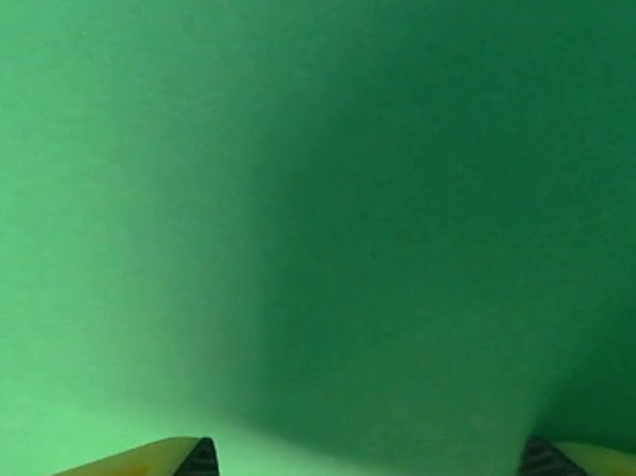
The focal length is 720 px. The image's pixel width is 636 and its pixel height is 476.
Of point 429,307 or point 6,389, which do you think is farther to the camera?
point 6,389

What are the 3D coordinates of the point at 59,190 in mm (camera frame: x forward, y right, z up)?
(109, -38, 7)

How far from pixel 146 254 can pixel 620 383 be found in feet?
0.218

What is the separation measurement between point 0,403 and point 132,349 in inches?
1.21

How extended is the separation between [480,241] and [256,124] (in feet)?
0.107

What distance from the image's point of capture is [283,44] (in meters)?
0.089

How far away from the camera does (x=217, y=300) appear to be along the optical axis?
0.103 metres

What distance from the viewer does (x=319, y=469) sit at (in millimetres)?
102

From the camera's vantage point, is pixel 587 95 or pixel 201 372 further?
pixel 201 372

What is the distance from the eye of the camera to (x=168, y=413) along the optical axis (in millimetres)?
111

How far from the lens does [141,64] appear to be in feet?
0.322

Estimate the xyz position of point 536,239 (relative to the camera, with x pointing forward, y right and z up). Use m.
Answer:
(0.083, 0.026, 0.000)

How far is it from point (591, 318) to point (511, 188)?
18 millimetres

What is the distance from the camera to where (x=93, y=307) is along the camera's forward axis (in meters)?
0.112

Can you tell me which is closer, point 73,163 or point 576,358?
point 576,358

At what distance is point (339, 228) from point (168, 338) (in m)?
0.033

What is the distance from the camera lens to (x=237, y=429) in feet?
0.351

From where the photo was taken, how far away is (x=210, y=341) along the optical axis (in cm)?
10.5

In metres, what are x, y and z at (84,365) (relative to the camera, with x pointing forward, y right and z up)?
(0.115, -0.036, -0.020)

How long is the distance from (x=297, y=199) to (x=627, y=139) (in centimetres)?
4.1

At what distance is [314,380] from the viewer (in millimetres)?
99
